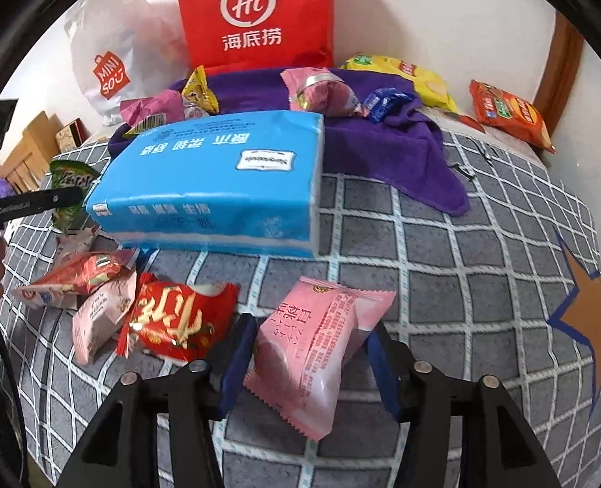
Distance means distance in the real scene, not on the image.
Calculate the distance from the point at (189, 207) to the point at (160, 218). 2.7 cm.
Next, the distance between the point at (218, 105) and the point at (478, 371). 39.0 cm.
From the camera's point of view, which is nearer: the point at (218, 105) or the point at (189, 207)? The point at (189, 207).
Say whether the point at (173, 129) sits closer to the lens than the point at (176, 211) does. Return a boolean. False
What distance is the point at (349, 147) from the camera at? 16.8 cm.
